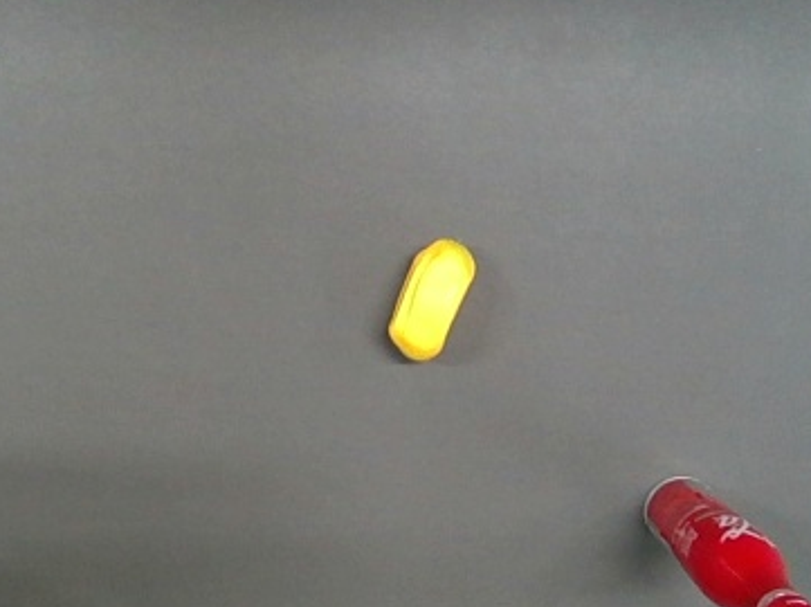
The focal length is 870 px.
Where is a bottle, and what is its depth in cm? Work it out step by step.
Pixel: (729, 556)
Opposite edges: (707, 594), (764, 537)
Apparent span = √((764 − 707)² + (594 − 537)²) = 81 px
Real span ≈ 4.8 cm
Depth = focal length × real span / apparent span = 870 × 4.8 / 81 = 51.6 cm
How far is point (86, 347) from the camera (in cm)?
62.2
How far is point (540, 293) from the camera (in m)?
0.612
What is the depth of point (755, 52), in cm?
58.2
